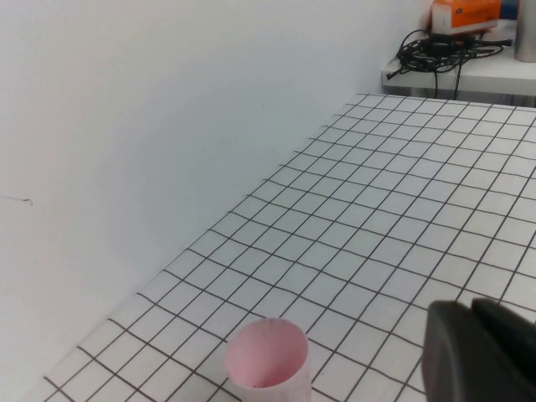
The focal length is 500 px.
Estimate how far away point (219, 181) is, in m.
0.741
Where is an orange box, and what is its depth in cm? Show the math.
Location: (465, 12)
Endpoints: (431, 18), (498, 18)
Apparent size = 498 - 431 = 67 px
True size ≈ 13.8 cm
Distance from the camera = focal length · true size / apparent size = 500 · 13.8 / 67 = 103.0 cm
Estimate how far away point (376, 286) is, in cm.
59.8
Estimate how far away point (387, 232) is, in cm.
67.3
